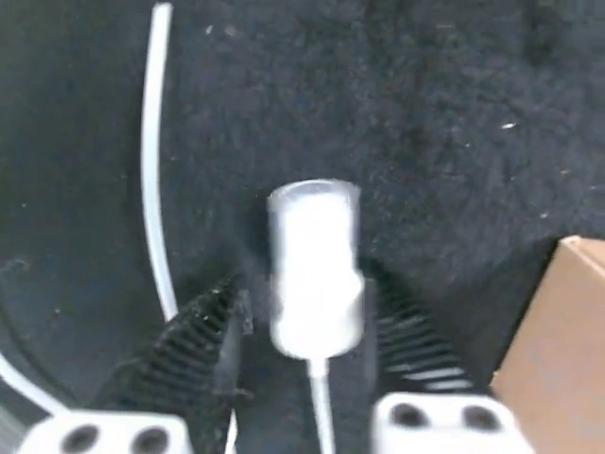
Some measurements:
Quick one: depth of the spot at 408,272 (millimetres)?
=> Approximately 126 millimetres.
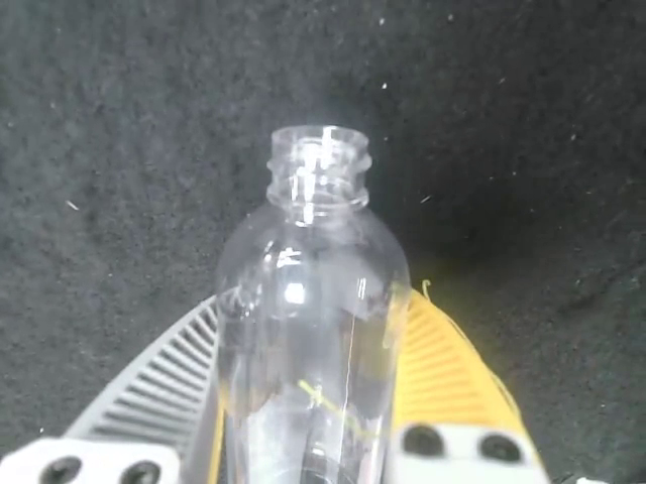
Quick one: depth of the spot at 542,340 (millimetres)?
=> Approximately 138 millimetres.
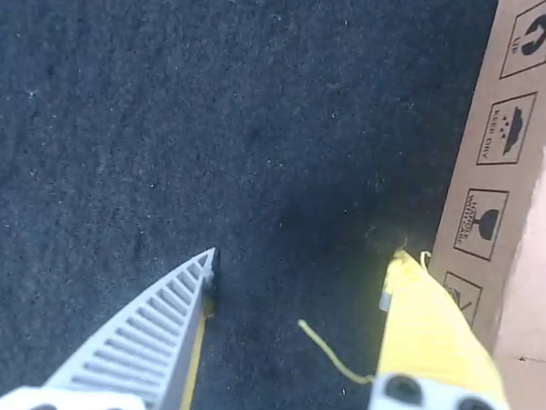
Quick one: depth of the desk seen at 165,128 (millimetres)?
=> Approximately 159 millimetres.
